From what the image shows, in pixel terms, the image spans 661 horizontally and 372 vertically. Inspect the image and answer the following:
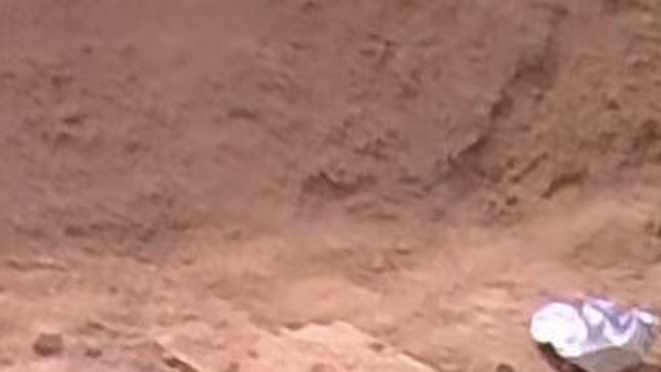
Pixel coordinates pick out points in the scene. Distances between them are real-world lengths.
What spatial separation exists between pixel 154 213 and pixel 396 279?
605 mm

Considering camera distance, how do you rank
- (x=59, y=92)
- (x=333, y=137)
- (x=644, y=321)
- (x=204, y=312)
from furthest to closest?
(x=59, y=92) > (x=333, y=137) > (x=204, y=312) > (x=644, y=321)

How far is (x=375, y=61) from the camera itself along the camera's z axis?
255.6 centimetres

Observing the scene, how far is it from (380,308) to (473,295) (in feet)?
0.496

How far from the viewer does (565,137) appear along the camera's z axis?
7.747 ft

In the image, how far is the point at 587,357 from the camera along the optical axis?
5.740 ft

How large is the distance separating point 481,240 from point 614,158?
0.901 feet

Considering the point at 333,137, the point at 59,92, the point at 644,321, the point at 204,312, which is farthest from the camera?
the point at 59,92

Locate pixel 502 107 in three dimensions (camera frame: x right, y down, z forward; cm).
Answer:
(31.4, -14.4, 240.4)

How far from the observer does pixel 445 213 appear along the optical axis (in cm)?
225.8

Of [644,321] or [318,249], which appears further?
[318,249]

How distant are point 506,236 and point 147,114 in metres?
0.829

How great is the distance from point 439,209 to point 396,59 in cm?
40.3

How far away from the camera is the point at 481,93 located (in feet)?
7.688

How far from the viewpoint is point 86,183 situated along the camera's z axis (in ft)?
8.975

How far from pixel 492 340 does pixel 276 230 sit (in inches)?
23.84

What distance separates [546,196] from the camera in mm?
2304

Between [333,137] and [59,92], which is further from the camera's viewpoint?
[59,92]

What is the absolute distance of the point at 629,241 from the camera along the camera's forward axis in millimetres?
2122

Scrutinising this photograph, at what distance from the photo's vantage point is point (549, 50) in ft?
7.963

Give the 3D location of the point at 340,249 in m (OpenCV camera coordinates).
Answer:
(0.018, 0.111, 2.300)

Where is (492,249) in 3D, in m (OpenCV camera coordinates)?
(0.271, 0.106, 2.185)
